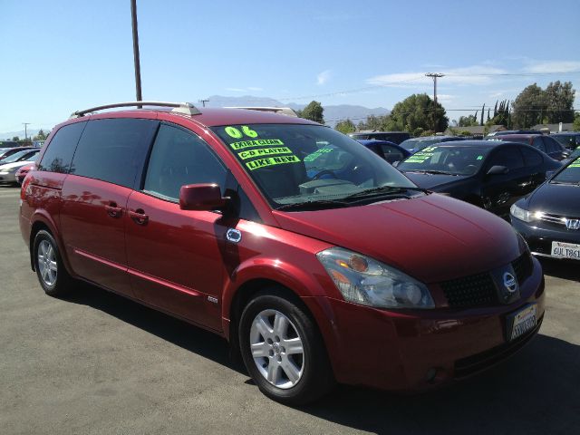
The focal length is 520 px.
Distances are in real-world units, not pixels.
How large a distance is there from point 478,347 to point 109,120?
3575 mm

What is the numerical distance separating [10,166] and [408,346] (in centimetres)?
2184

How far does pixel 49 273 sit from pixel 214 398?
114 inches

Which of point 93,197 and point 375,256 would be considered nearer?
point 375,256

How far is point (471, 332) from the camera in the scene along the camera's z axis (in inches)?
108

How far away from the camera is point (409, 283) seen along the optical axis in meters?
2.72

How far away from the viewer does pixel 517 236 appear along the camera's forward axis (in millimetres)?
3598

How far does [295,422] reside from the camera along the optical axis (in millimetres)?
2934

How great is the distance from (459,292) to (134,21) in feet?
47.6

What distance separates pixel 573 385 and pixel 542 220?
2860 mm

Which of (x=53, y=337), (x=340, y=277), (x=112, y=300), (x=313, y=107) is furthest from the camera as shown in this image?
(x=313, y=107)

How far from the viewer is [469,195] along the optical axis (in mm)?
7715

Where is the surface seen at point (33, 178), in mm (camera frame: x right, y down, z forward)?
(-2643, -396, 5398)

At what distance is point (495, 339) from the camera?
2854 mm

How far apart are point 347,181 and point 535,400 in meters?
1.85

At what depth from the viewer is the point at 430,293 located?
2.72 metres

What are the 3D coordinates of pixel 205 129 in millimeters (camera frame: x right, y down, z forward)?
(-597, -623, 3699)

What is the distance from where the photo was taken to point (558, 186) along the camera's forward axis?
21.2 ft

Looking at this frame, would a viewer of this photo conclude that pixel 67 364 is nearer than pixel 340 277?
No

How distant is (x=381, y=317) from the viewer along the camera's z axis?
265cm

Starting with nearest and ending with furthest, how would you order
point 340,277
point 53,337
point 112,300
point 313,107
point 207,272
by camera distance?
point 340,277, point 207,272, point 53,337, point 112,300, point 313,107

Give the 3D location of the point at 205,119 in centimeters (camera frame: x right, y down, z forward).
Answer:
(-62, -72, 385)
